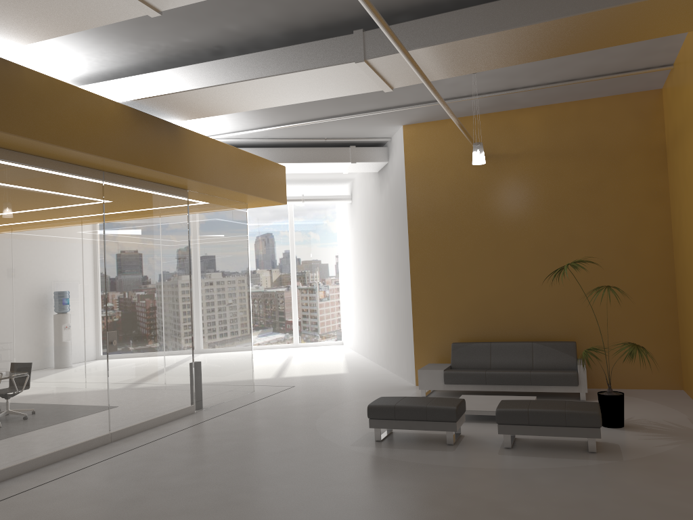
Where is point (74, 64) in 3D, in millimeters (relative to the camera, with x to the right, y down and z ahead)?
(-3220, -2308, 7094)

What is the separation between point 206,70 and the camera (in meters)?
6.73

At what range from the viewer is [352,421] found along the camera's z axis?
25.4ft

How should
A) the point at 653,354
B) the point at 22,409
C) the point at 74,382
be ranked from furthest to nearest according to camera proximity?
the point at 653,354, the point at 74,382, the point at 22,409

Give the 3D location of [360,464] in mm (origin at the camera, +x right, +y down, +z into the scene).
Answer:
(135, 1992, 5840)

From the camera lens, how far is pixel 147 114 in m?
7.42

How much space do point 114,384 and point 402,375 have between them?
5472 millimetres

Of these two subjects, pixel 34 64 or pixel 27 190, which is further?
pixel 34 64

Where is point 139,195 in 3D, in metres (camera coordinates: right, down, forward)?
(-2.74, -0.86, 7.94)

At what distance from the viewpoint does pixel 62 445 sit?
21.5 feet

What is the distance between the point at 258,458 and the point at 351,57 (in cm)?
423

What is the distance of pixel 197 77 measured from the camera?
677 cm

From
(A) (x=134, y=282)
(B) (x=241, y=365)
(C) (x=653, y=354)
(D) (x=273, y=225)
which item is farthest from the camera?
(D) (x=273, y=225)

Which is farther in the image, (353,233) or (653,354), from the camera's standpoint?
(353,233)

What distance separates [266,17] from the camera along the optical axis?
6.09 m

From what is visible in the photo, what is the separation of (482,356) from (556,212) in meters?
2.57

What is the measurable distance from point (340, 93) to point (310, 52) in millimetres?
875

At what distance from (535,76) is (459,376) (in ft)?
14.4

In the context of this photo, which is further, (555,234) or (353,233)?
(353,233)

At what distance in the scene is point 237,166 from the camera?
369 inches

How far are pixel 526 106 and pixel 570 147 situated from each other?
0.96 m

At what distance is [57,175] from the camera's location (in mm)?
6695

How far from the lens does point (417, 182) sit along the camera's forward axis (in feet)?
33.9
